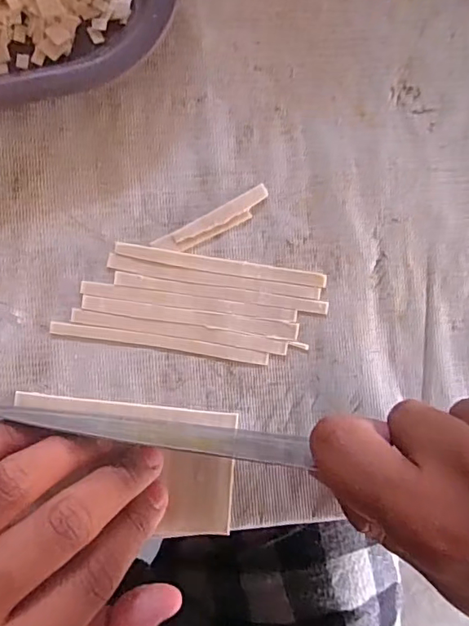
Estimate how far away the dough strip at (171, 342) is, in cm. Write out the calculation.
Endpoints: (49, 328), (269, 359)
Real size ≈ 10.0 cm
Size in pixels = √((269 - 49)² + (359 - 328)²) = 222 px
Focal length ≈ 500 px
Distance = focal length × real size / size in pixels = 500 × 10.0 / 222 = 22.5 cm
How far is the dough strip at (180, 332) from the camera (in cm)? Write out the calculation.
Endpoints: (73, 313), (290, 346)
Real size ≈ 9.9 cm
Size in pixels = √((290 - 73)² + (346 - 313)²) = 219 px
Distance = focal length × real size / size in pixels = 500 × 9.9 / 219 = 22.6 cm
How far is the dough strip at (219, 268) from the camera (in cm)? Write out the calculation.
Endpoints: (113, 249), (325, 281)
Real size ≈ 9.7 cm
Size in pixels = √((325 - 113)² + (281 - 249)²) = 214 px
Distance = focal length × real size / size in pixels = 500 × 9.7 / 214 = 22.7 cm
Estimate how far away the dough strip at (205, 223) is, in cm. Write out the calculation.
Endpoints: (157, 248), (267, 189)
Real size ≈ 5.7 cm
Size in pixels = √((267 - 157)² + (248 - 189)²) = 125 px
Distance = focal length × real size / size in pixels = 500 × 5.7 / 125 = 22.8 cm
